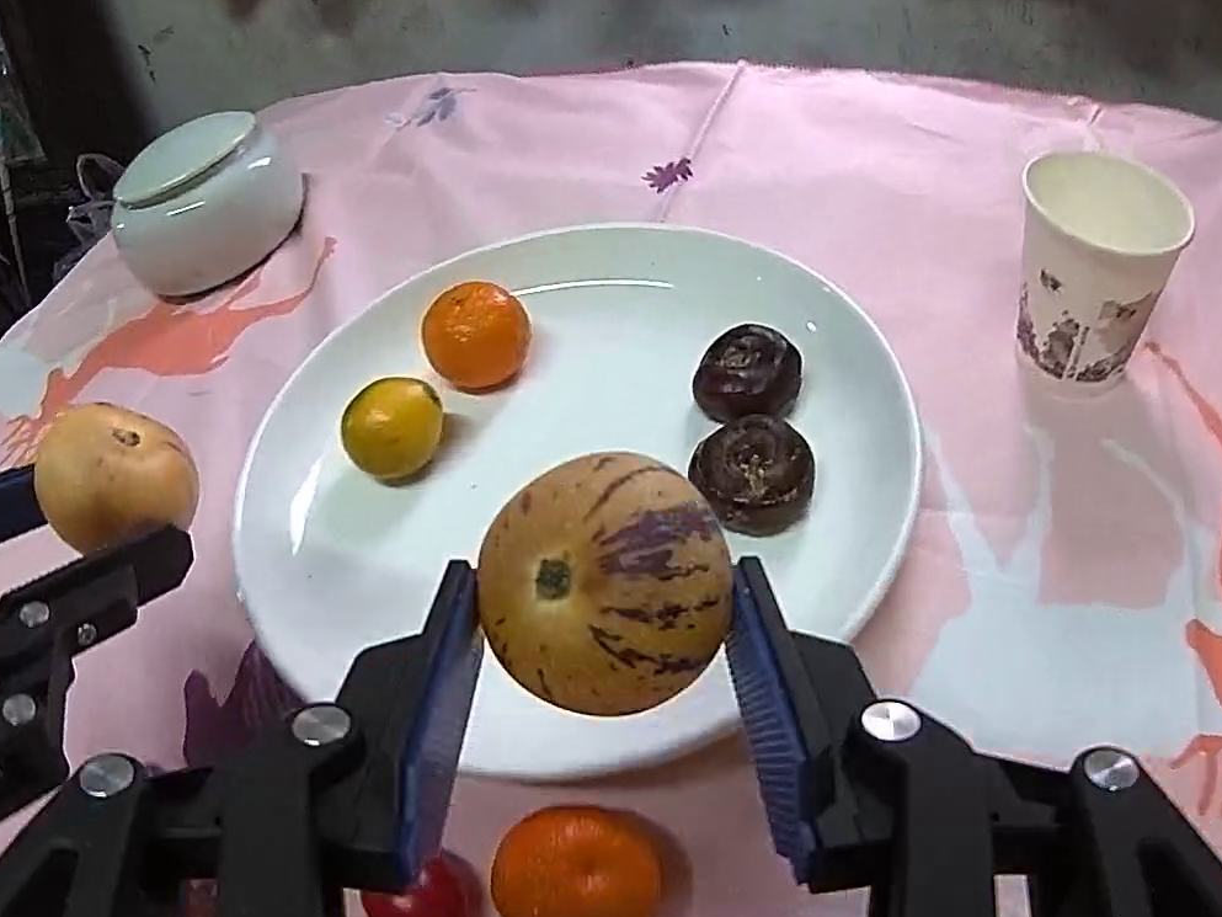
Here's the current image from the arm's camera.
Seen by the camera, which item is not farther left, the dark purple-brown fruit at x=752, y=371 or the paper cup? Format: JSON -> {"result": "the paper cup"}
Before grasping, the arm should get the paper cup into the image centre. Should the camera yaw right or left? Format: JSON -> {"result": "right"}
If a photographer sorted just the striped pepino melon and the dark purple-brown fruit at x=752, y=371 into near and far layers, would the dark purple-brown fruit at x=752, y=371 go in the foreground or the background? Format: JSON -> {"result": "the background"}
